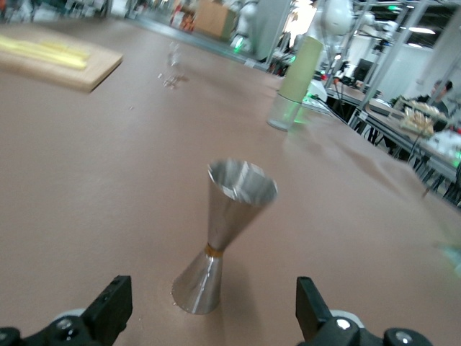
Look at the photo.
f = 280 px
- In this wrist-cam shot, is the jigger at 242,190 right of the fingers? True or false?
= True
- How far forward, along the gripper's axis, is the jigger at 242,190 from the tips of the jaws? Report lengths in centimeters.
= 3
